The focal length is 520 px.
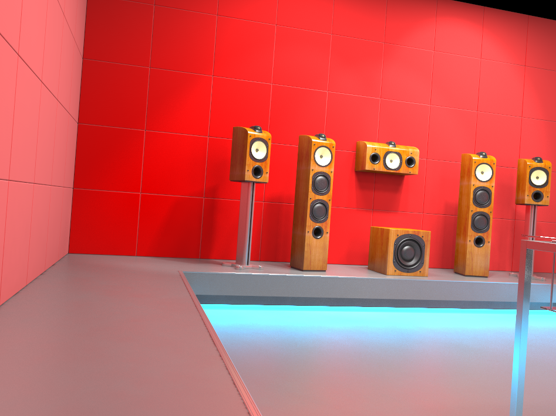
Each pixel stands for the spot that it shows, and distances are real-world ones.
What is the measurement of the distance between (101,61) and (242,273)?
2.00 meters

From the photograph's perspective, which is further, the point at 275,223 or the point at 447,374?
the point at 275,223

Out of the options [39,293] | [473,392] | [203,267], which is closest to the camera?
[473,392]

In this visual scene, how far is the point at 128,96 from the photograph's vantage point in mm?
4082

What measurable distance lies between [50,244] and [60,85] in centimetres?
95

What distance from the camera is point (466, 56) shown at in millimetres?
4843

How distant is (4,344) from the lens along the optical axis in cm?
158

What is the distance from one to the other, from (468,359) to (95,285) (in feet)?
6.44

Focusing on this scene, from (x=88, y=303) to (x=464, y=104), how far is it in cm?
389

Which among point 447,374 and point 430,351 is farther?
point 430,351

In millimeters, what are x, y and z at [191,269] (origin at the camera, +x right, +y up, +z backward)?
(-591, -421, -3552)

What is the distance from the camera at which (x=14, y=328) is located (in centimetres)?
177

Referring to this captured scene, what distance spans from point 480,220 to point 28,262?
338 cm

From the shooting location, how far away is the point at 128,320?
78.5 inches

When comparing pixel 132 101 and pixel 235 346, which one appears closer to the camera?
pixel 235 346

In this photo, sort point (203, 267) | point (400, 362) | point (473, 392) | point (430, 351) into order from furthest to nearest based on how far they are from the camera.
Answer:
1. point (203, 267)
2. point (430, 351)
3. point (400, 362)
4. point (473, 392)

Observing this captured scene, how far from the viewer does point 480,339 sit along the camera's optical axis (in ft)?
10.4

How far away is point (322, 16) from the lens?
14.7 feet

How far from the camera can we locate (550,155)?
510 cm

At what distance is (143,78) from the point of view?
4.11 m

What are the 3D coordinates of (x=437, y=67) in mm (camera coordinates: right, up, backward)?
(1471, 1295, -4765)

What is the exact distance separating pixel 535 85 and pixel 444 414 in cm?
415

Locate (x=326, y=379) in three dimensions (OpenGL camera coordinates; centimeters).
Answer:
(21, -73, -223)
